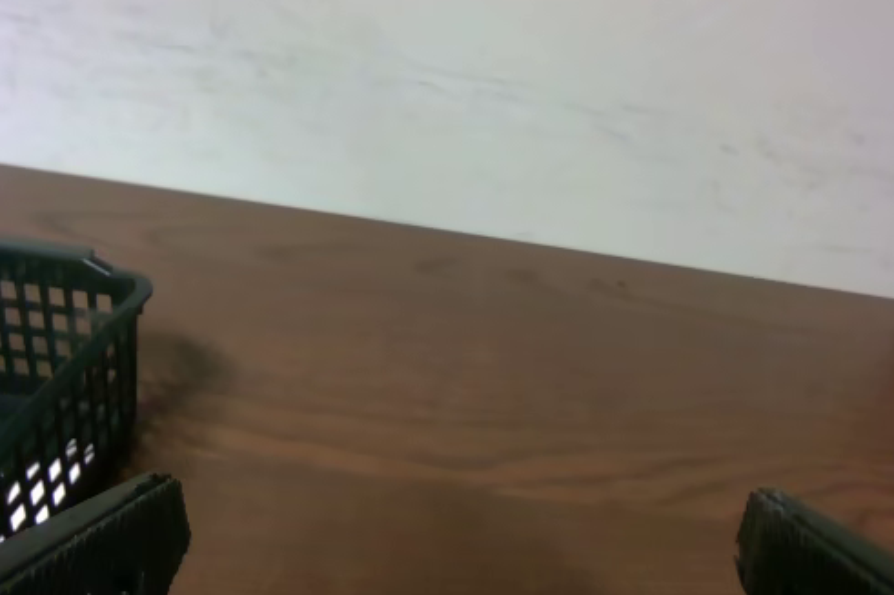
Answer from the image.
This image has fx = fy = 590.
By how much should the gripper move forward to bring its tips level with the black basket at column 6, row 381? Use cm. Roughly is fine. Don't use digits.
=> twenty centimetres
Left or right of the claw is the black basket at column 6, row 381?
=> left
